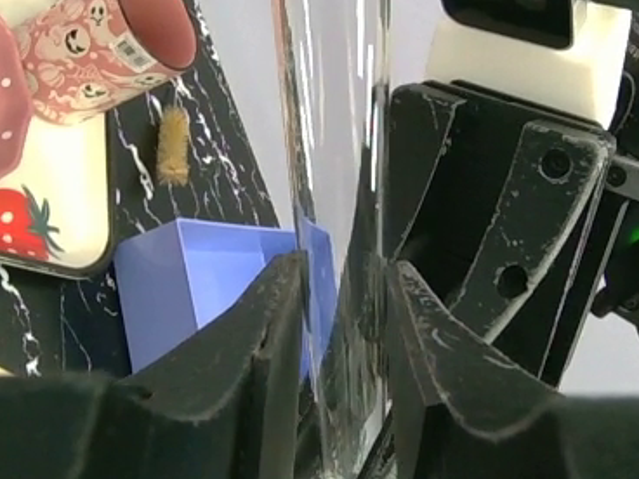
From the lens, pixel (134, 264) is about 21 in away.
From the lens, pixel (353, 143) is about 5 in away.
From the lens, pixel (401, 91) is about 8 in away.
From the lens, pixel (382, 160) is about 5 in away.
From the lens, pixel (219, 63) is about 31 in away.
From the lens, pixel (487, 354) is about 4 in away.
